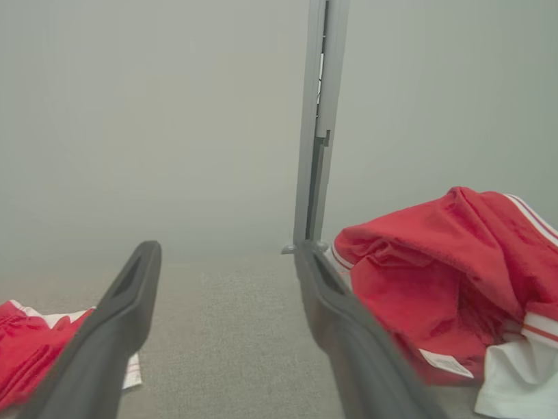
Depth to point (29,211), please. About 61.9 centimeters
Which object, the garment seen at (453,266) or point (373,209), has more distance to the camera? Point (373,209)
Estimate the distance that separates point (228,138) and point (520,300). About 53.5 centimeters
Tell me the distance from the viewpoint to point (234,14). About 59.7 centimeters
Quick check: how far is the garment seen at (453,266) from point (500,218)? About 5.9 centimeters
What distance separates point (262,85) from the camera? About 65.0 centimeters
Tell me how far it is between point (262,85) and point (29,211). About 53.7 centimeters
